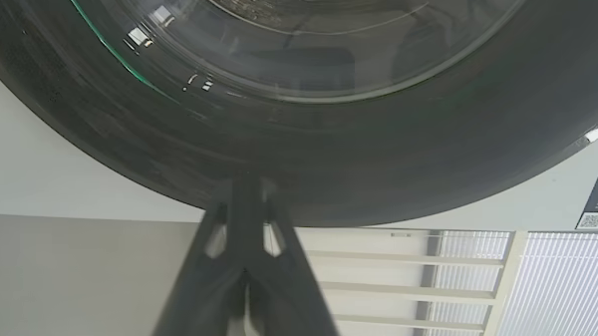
Next: the surface at (31, 205) or the surface at (315, 75), which is closer to the camera?
Pretty sure it's the surface at (315, 75).

Can you tell how far the surface at (53, 62) is from the camera?
Its depth is about 29.1 centimetres.

Which of these is closer to the viewer: the surface at (333, 162) or the surface at (33, 52)?
The surface at (33, 52) sits closer.

